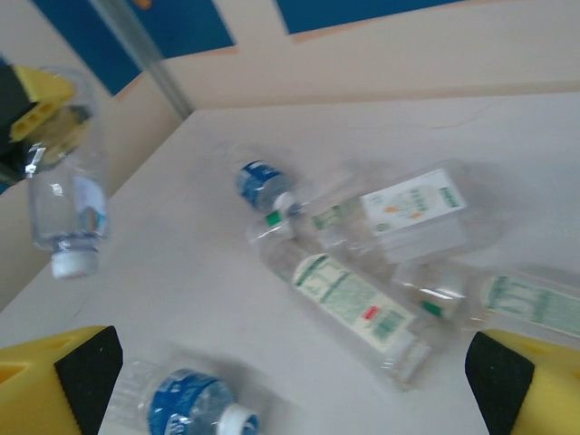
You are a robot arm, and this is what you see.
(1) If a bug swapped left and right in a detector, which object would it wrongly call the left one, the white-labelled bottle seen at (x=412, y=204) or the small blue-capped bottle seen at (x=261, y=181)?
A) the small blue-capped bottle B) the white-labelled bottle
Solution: B
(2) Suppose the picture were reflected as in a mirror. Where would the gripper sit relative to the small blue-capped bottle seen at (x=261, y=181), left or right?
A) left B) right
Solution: A
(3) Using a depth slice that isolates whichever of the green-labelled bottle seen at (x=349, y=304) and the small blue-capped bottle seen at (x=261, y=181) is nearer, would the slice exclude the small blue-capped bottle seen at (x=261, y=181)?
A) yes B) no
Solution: A
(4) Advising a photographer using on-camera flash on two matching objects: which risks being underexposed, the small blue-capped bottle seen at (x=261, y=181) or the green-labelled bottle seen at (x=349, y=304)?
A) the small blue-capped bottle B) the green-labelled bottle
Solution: A
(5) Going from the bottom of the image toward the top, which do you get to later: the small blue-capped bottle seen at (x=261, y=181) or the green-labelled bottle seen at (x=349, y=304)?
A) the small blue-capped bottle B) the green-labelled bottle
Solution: A
